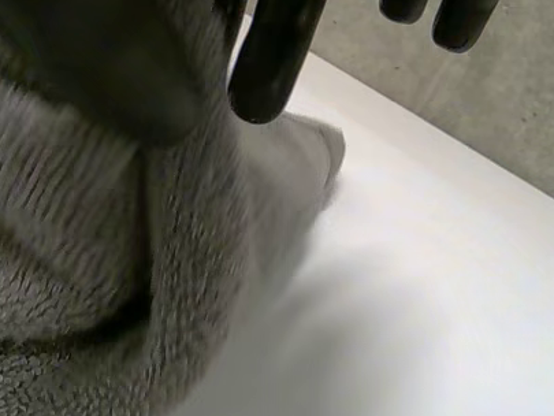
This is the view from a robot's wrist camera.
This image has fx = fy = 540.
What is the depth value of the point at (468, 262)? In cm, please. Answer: It's 42.0 cm away.
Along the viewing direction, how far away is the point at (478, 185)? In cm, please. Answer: About 54.1 cm.
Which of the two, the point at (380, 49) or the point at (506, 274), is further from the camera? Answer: The point at (380, 49) is further.
